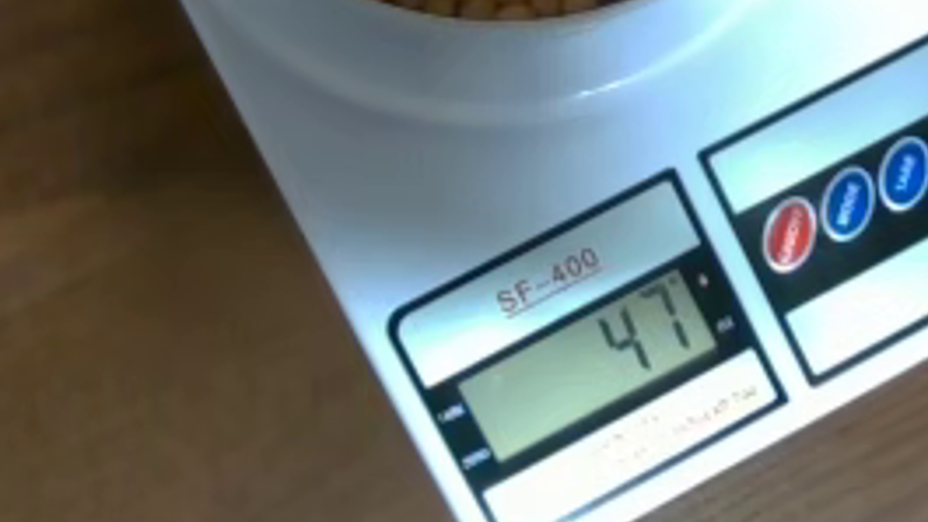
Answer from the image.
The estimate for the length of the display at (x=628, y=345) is 5.1 centimetres.
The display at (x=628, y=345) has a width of 1.8 centimetres.
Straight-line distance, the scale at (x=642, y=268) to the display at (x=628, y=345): 1.6 centimetres.
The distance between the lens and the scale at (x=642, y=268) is 23.7 centimetres.
